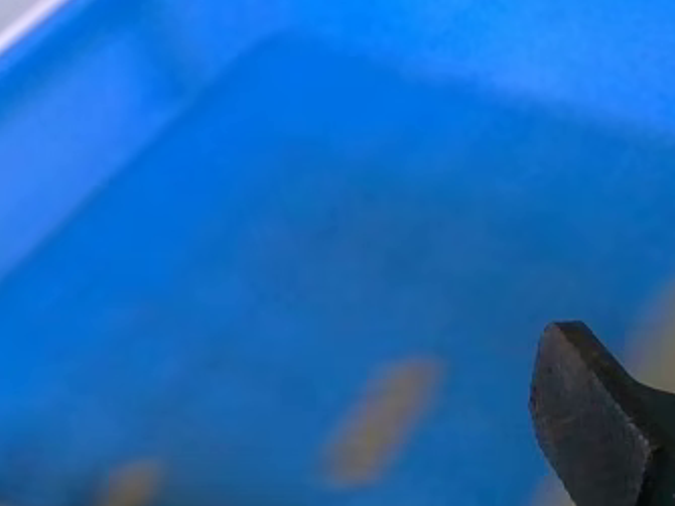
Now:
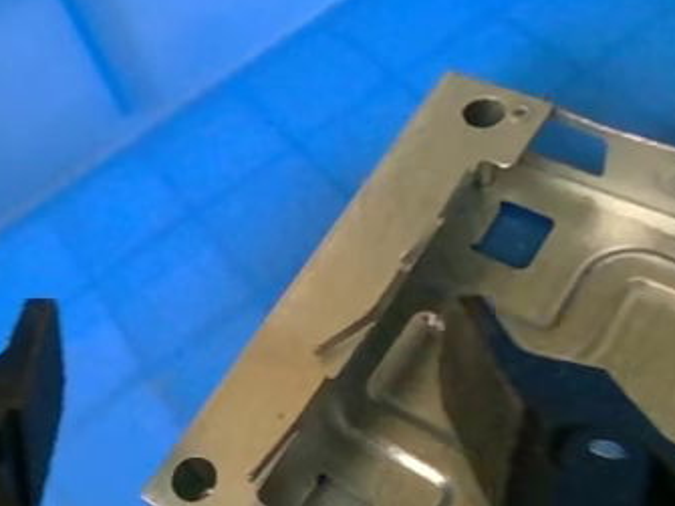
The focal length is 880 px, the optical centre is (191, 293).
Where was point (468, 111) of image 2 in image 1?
moved
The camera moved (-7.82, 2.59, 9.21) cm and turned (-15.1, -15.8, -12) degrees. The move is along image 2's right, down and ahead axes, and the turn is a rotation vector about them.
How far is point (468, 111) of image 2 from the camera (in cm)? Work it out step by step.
Same point in image 1: it moved, so can't triangulate
Depth ≈ 21.1 cm
